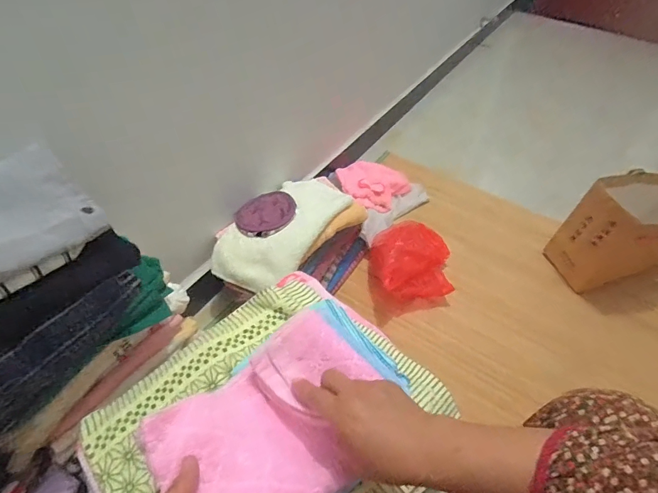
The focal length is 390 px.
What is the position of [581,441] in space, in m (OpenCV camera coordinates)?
(0.196, 0.151, 0.294)

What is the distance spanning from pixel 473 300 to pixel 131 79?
2.981 ft

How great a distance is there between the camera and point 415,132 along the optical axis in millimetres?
1417

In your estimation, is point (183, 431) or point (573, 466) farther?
point (183, 431)

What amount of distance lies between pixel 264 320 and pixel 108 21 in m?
0.65

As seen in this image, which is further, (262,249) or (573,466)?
(262,249)

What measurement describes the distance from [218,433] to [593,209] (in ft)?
2.98

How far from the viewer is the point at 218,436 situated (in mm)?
347

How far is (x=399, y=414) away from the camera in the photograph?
1.135ft

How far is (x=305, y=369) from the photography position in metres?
0.43

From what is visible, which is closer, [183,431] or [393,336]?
[183,431]

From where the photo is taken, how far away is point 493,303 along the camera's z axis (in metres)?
0.94

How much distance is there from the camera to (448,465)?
0.31 metres

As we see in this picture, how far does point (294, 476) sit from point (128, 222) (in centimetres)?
71.1

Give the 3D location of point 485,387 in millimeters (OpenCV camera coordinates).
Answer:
(329, 296, 803)

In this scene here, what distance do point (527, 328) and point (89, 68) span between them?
1.09m

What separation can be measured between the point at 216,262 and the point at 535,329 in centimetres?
74.8

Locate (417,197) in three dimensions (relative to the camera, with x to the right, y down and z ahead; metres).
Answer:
(0.276, -0.153, 1.202)

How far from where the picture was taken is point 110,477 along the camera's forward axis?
43.2 centimetres

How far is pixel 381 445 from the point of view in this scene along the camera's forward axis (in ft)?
1.08

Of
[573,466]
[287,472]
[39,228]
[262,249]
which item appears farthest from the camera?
[262,249]

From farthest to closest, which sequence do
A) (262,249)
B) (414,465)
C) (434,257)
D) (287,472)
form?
1. (434,257)
2. (262,249)
3. (287,472)
4. (414,465)

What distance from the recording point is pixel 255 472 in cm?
34.0
